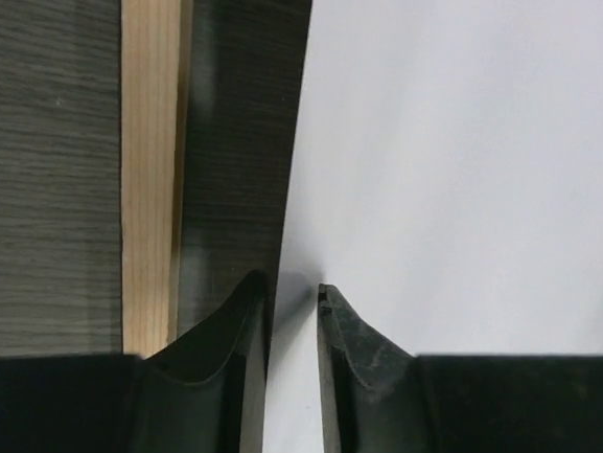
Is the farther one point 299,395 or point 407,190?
point 299,395

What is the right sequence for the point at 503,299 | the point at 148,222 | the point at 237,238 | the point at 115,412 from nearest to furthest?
the point at 115,412
the point at 148,222
the point at 237,238
the point at 503,299

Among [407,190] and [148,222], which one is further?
[407,190]

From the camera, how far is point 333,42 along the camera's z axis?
15.3cm

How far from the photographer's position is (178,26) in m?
0.12

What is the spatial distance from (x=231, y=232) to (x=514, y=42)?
134 millimetres

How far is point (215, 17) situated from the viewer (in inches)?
5.48

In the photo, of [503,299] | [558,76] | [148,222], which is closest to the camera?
[148,222]

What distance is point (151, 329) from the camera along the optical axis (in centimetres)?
15.0

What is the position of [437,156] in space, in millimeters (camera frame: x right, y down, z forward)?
(56, -29, 186)

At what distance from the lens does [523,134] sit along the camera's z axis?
7.80 inches

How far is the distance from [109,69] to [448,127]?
0.414 ft

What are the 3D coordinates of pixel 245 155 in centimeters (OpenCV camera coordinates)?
(-2.0, -2.5, 16.0)

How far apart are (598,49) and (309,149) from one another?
0.453 feet

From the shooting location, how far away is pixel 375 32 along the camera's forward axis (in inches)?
6.11

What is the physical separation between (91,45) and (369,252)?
0.13m

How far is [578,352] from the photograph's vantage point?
0.944 feet

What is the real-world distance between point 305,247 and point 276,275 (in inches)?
0.65

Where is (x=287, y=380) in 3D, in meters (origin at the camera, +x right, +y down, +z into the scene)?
(-0.006, 0.069, 0.202)

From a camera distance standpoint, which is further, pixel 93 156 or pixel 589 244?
pixel 589 244

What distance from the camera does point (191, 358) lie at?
0.264 ft

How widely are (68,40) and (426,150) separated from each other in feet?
0.43

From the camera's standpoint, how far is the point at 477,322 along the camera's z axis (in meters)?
0.24
